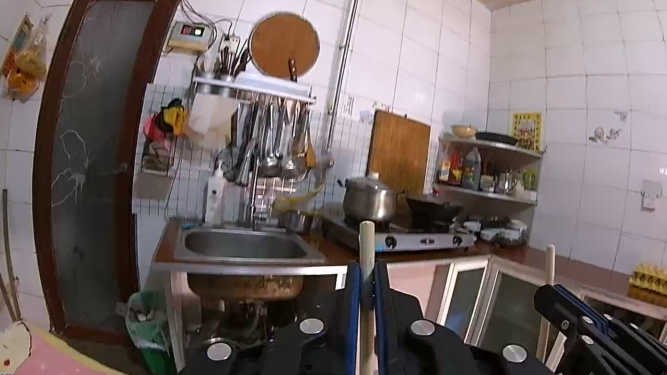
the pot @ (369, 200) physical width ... 0.239 m
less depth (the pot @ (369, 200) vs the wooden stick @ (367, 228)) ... The wooden stick
